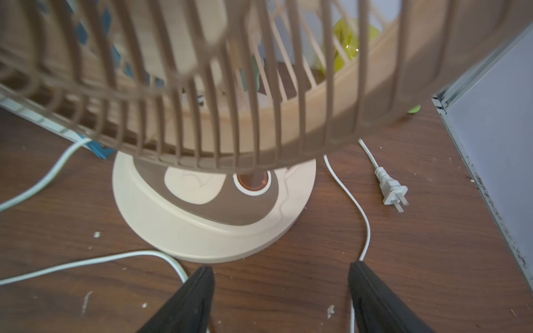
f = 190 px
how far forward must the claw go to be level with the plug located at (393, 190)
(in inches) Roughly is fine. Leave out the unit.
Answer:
5
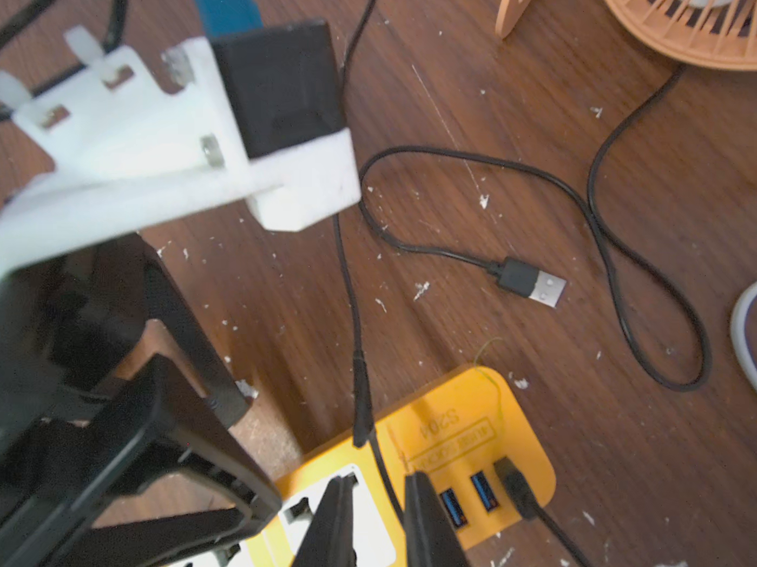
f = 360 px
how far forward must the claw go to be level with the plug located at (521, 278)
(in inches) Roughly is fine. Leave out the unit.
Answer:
3
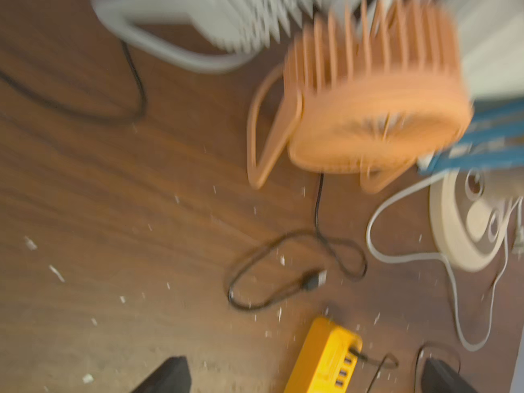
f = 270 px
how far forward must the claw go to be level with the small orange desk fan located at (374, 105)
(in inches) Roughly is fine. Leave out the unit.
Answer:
4
